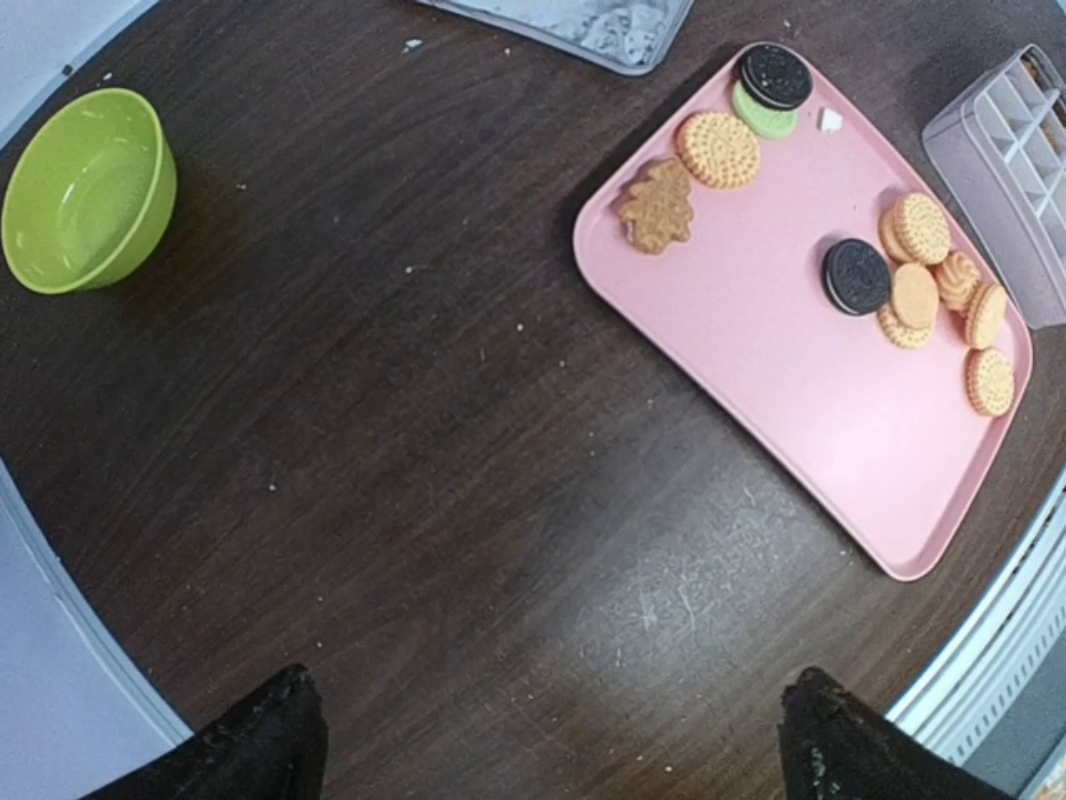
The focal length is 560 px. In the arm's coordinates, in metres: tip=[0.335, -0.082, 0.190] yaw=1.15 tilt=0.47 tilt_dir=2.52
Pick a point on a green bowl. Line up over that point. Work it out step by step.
Green bowl: at (94, 182)
Spot straight below the gripper: (515, 537)
Error right in the image ≈ -0.256 m
Error up in the image ≈ 0.194 m
Image right, in the arm's axes = (cos(yaw), sin(yaw)) = (cos(1.15), sin(1.15)) = (0.408, 0.913)
Image up, in the arm's axes = (-sin(yaw), cos(yaw)) = (-0.913, 0.408)
Move = error right × image right + error up × image up = -0.256 × (0.408, 0.913) + 0.194 × (-0.913, 0.408) = (-0.282, -0.155) m
Target = tip + move = (0.335, -0.082) + (-0.282, -0.155) = (0.053, -0.237) m
Distance to move = √((-0.282)² + (-0.155)²) = 0.322 m
Lined up before the move (within 0.02 m)? 0.322 ≥ 0.02, so no
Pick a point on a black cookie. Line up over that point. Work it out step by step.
Black cookie: at (856, 275)
Spot straight below the gripper: (515, 537)
Error right in the image ≈ 0.194 m
Error up in the image ≈ 0.144 m
Image right, in the arm's axes = (cos(yaw), sin(yaw)) = (cos(1.15), sin(1.15)) = (0.408, 0.913)
Image up, in the arm's axes = (-sin(yaw), cos(yaw)) = (-0.913, 0.408)
Move = error right × image right + error up × image up = 0.194 × (0.408, 0.913) + 0.144 × (-0.913, 0.408) = (-0.052, 0.236) m
Target = tip + move = (0.335, -0.082) + (-0.052, 0.236) = (0.283, 0.154) m
Distance to move = √((-0.052)² + 0.236²) = 0.242 m
Lined up before the move (within 0.02 m)? 0.242 ≥ 0.02, so no
